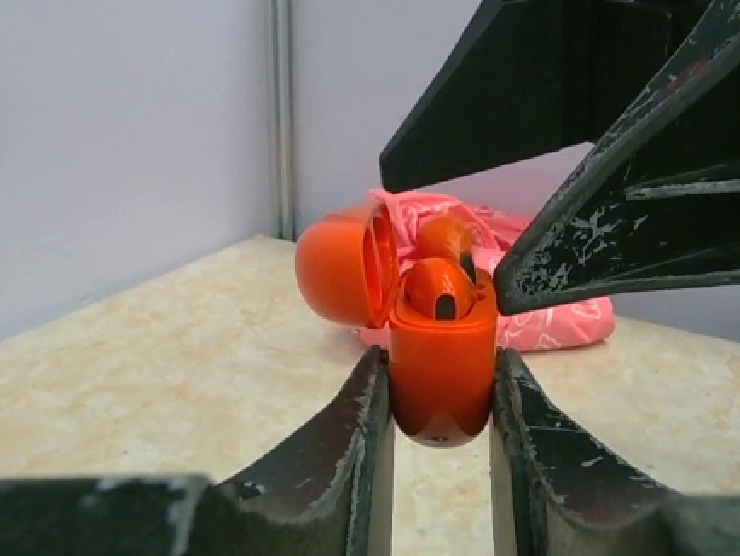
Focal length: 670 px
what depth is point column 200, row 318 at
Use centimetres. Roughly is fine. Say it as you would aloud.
seventy-six centimetres
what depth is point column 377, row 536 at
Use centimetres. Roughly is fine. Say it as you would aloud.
ten centimetres
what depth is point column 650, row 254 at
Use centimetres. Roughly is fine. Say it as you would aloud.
fifteen centimetres
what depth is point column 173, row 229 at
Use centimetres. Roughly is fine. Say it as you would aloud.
eighty-eight centimetres
